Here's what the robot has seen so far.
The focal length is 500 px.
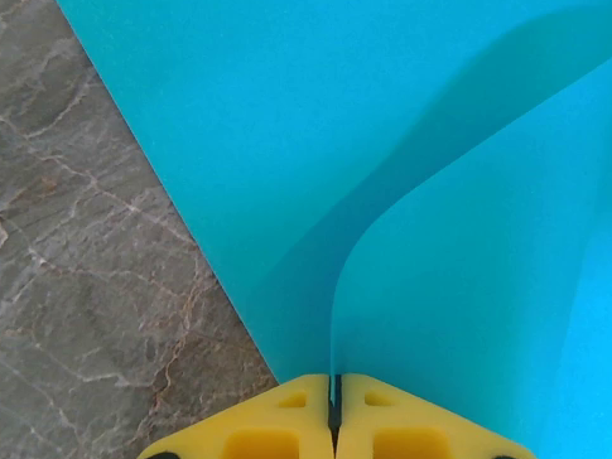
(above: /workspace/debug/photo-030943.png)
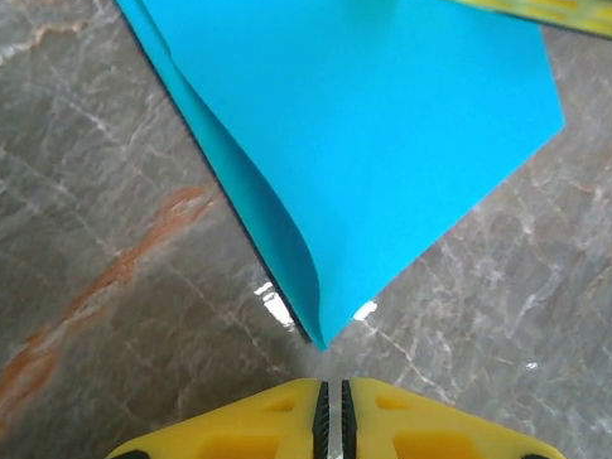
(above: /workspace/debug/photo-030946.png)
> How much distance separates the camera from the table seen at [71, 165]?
Approximately 2.9 inches.
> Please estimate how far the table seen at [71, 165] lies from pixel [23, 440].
Approximately 1.6 inches.
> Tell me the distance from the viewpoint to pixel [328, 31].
Approximately 3.6 inches.
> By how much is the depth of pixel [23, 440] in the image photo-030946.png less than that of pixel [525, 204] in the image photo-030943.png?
0.8 inches.
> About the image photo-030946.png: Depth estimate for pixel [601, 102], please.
Approximately 5.6 inches.
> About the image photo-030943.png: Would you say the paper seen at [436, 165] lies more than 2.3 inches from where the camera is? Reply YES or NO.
YES.
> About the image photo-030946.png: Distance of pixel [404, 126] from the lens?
Approximately 4.1 inches.
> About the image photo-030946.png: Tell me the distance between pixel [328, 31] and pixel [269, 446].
Approximately 2.8 inches.
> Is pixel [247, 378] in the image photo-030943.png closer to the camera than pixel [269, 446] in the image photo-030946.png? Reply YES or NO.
NO.
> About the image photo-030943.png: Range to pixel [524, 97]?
Approximately 3.8 inches.
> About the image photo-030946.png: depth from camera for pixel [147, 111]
Approximately 3.1 inches.
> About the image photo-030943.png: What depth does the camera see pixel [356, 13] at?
Approximately 3.7 inches.
